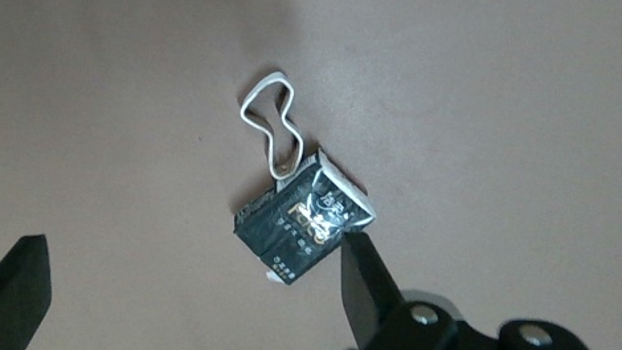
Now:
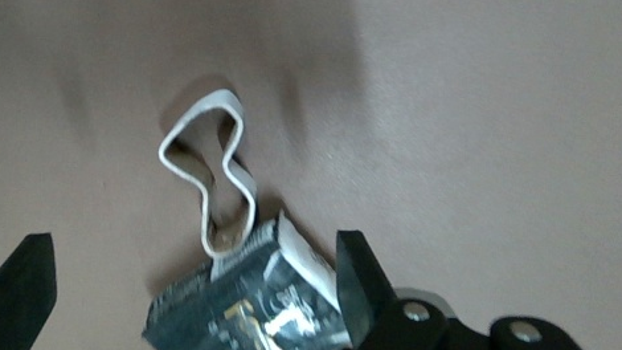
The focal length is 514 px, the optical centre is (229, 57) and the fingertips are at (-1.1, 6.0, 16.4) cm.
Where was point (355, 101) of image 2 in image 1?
[362, 75]
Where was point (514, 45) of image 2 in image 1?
[460, 35]
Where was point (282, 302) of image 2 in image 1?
[324, 203]
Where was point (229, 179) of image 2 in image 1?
[285, 127]
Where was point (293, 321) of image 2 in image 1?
[331, 213]
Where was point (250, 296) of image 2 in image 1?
[304, 198]
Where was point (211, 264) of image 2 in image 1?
[276, 184]
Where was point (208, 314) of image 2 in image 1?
[277, 213]
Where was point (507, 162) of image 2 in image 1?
[462, 109]
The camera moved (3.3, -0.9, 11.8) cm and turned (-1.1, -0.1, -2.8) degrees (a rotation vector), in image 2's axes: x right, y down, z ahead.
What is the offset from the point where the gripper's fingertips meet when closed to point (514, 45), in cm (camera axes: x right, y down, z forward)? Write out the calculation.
Same point in image 1: (460, 35)
Lens distortion: small
Without the rotation = (460, 35) rotated by (1.1, 0.1, 2.8) degrees = (462, 36)
Parallax in x = 462 − 514 = -52 px
Pixels from centre = 462 − 229 = 233 px
Depth = (focal length × move right − pixels from centre × move ahead) / parallax = (514 × 3.3 − 233 × 11.8) / (-52) = (1696.2 − 2749.4) / (-52) = -1053.2 / (-52) = 20.3 cm
Right of the camera = (x − centre x) × depth / focal length = (514 − 229) × 20.3 / 514 = 11.3 cm
Down from the camera = (y − centre y) × depth / focal length = (45 − 57) × 20.3 / 514 = -0.5 cm
From the fingertips = (right, down, depth) − fingertips = (11.3, -0.5, 20.3) − (-1.1, 6.0, 16.4) = (12.4, -6.5, 3.9) cm
Would closing now pinch that exact spot? no
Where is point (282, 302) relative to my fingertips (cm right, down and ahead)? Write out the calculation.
Same point in image 1: (324, 203)
Lens distortion: small
Without the rotation = (324, 203) rotated by (1.1, 0.1, 2.8) degrees = (317, 197)
Parallax in y = 197 − 302 = -105 px
Pixels from centre = 197 − 57 = 140 px
Depth = (focal length × move down − pixels from centre × move ahead) / parallax = (514 × (-0.9) − 140 × 11.8) / (-105) = (-462.6 − 1652) / (-105) = -2114.6 / (-105) = 20.1 cm
Right of the camera = (x − centre x) × depth / focal length = (282 − 229) × 20.1 / 514 = 2.1 cm
Down from the camera = (y − centre y) × depth / focal length = (302 − 57) × 20.1 / 514 = 9.6 cm
From the fingertips = (right, down, depth) − fingertips = (2.1, 9.6, 20.1) − (-1.1, 6.0, 16.4) = (3.2, 3.6, 3.7) cm
Would closing now pinch that exact spot? no
